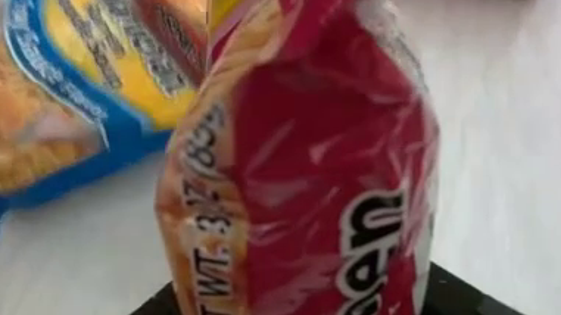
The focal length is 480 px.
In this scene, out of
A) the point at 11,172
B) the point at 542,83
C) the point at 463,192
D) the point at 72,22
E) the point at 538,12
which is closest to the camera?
the point at 11,172

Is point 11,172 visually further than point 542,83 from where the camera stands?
No

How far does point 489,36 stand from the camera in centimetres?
33.6

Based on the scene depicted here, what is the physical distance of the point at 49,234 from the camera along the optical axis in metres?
0.198

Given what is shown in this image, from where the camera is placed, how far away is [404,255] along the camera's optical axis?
0.063m

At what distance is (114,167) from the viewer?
21.0 cm

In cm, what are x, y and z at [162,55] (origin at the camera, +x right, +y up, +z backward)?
(-5.7, 4.9, -23.0)

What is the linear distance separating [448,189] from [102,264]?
0.177 meters

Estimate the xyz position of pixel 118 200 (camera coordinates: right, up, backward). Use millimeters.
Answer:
(-74, -20, -214)

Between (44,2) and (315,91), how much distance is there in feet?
0.721

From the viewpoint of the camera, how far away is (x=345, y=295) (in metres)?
0.062

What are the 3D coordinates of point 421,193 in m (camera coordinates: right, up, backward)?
(0.018, -0.005, -0.062)

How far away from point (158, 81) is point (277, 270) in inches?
6.96

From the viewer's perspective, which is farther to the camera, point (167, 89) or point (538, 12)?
point (538, 12)

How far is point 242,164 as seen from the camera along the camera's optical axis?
57mm

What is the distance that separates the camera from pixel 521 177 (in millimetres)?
274

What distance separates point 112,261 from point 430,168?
0.169m

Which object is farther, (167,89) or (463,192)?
(463,192)

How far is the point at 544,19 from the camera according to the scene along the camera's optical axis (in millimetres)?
360

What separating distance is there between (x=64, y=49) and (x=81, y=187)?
64mm

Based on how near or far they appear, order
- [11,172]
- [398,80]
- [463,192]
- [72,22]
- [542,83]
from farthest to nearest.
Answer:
[542,83] > [463,192] > [72,22] > [11,172] > [398,80]

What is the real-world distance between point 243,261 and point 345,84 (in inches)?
0.97

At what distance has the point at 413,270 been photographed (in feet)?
0.216
